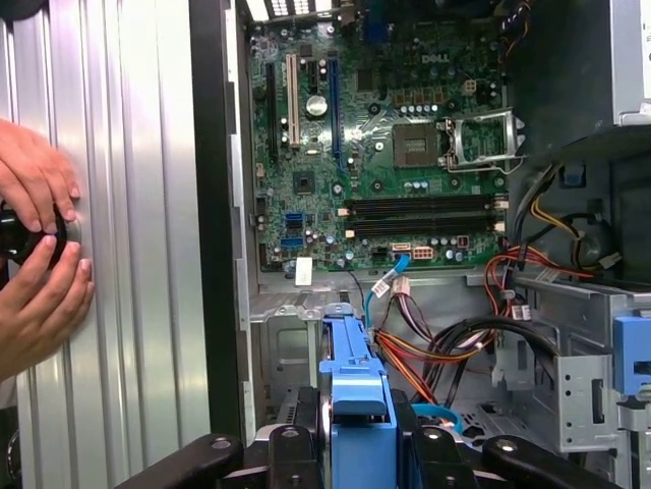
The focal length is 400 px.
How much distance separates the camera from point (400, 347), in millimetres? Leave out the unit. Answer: 345
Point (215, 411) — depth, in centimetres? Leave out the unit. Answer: 24.3
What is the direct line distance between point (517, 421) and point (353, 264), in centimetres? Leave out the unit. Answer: 21.7
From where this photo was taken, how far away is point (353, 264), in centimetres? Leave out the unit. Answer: 39.5
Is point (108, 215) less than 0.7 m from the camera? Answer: Yes.
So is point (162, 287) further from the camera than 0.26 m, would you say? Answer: Yes.
